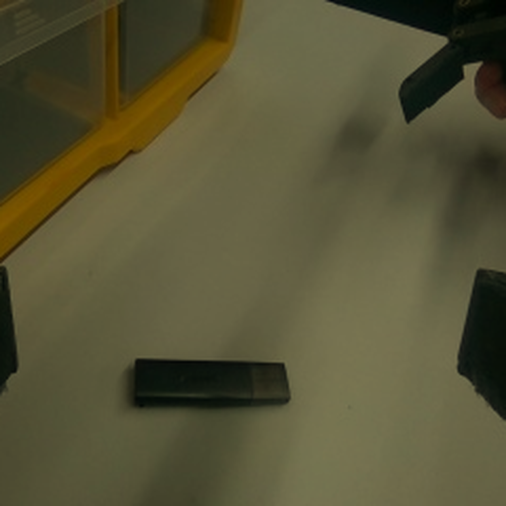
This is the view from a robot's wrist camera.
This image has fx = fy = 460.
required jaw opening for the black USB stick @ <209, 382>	17 millimetres.
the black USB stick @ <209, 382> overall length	61 millimetres.
